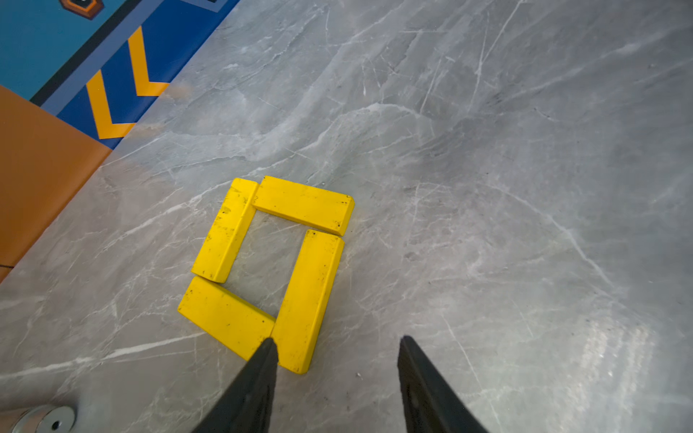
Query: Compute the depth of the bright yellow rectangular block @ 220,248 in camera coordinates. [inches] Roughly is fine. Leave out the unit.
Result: 8
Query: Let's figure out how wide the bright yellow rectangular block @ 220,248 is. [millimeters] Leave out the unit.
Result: 32
